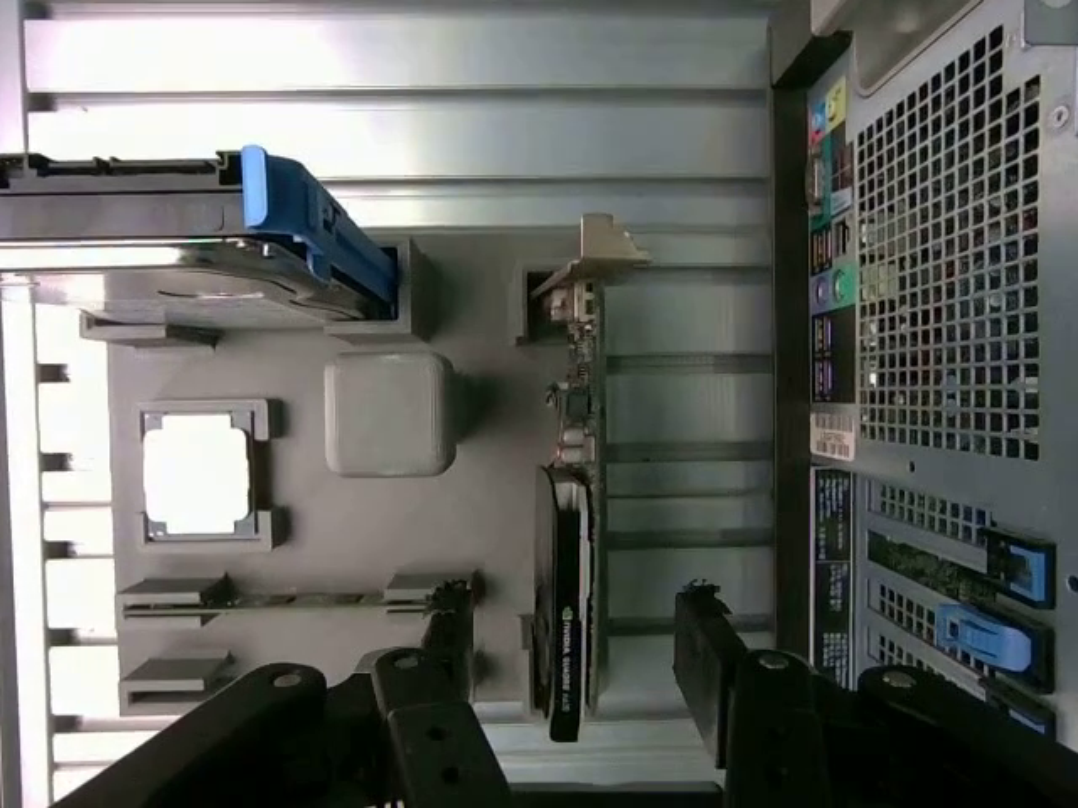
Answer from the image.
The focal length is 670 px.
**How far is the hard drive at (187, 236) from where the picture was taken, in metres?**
Looks like 0.140 metres.

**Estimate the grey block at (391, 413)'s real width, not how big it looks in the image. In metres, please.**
The grey block at (391, 413): about 0.028 metres.

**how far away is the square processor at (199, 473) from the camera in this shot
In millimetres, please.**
It's 274 millimetres away.

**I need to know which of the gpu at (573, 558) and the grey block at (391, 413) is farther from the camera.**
The farther one is the gpu.

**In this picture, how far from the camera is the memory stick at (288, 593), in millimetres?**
The memory stick at (288, 593) sits about 291 millimetres away.

